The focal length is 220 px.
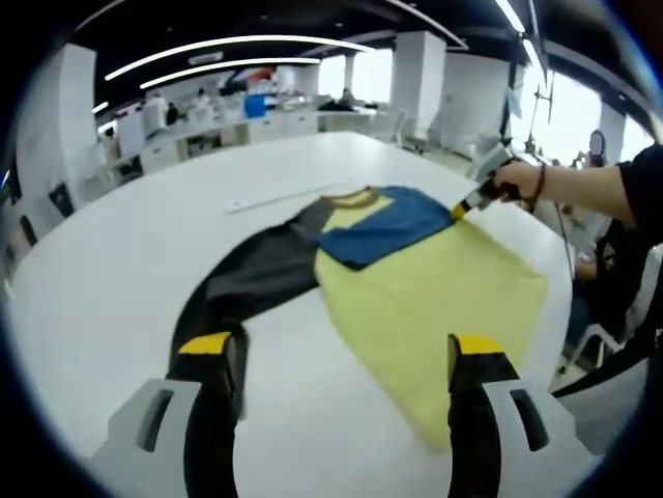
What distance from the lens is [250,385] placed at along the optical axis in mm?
165

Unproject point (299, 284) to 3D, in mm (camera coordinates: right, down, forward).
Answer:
(-49, 50, 264)

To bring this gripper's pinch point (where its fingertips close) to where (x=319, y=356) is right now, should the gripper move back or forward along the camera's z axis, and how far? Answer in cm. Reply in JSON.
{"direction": "forward", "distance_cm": 7.3}

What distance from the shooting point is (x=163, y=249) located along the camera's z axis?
0.994 feet

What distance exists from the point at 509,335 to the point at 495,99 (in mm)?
4875

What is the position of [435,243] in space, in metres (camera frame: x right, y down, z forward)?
(0.163, -0.001, 0.349)

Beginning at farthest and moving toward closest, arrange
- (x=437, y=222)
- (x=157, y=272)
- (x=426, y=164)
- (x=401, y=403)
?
1. (x=426, y=164)
2. (x=437, y=222)
3. (x=157, y=272)
4. (x=401, y=403)

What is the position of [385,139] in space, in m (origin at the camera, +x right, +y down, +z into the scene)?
(0.555, -1.249, 2.402)

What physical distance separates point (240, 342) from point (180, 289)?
130 millimetres

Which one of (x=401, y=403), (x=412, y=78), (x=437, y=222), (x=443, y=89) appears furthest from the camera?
(x=443, y=89)

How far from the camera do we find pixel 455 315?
0.774ft

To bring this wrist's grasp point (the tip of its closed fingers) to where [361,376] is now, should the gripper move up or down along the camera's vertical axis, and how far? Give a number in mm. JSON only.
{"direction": "down", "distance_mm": 75}

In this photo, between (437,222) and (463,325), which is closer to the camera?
(463,325)

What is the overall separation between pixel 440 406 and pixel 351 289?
6.74 inches

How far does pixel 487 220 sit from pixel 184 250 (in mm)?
623

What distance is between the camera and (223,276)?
264mm

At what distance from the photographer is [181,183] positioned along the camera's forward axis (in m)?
0.54

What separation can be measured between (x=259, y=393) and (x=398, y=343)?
0.15 m

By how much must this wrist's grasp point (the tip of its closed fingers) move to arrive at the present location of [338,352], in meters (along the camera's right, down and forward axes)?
(0.001, 0.058, 0.078)

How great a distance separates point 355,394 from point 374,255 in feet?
0.63

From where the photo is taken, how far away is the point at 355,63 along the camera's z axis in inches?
183.60

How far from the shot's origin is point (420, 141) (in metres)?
3.08

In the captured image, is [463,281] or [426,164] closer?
[463,281]

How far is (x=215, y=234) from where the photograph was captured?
0.34 m

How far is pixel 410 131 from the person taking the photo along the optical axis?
336.2 cm

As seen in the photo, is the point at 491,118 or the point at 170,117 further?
the point at 170,117

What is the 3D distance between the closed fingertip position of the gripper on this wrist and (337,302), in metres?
0.13
